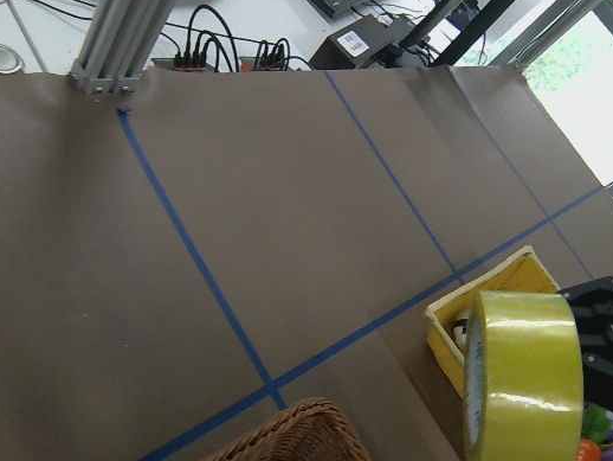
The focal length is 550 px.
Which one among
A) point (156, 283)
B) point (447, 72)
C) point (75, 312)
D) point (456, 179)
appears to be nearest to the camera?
point (75, 312)

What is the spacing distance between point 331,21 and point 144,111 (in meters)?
0.764

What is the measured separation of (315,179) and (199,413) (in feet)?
1.266

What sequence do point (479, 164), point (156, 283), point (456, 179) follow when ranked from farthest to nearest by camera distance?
1. point (479, 164)
2. point (456, 179)
3. point (156, 283)

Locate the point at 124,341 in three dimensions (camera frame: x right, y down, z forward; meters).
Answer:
(-0.162, 0.099, 0.492)

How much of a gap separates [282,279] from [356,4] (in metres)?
0.971

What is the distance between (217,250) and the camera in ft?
1.999

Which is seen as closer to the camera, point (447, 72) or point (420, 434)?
point (420, 434)

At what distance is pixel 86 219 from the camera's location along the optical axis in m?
0.534

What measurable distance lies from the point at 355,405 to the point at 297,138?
0.393m

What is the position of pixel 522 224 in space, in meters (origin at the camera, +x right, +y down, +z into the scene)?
(0.439, -0.012, 1.109)

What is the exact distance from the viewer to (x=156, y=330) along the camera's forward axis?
20.32 inches

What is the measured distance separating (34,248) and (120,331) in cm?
10.4

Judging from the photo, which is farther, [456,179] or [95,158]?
[456,179]

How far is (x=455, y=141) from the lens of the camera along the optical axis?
1.126 meters

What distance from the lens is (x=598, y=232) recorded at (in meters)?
1.324

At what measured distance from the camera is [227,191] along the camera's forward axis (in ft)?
2.187

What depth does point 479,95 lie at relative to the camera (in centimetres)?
134.7

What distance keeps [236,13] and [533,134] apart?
83.3 centimetres

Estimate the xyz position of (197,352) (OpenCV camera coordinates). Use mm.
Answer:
(-105, 117, 528)

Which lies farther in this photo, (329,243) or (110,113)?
(329,243)

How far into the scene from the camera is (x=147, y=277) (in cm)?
53.9

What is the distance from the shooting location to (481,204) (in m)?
1.046
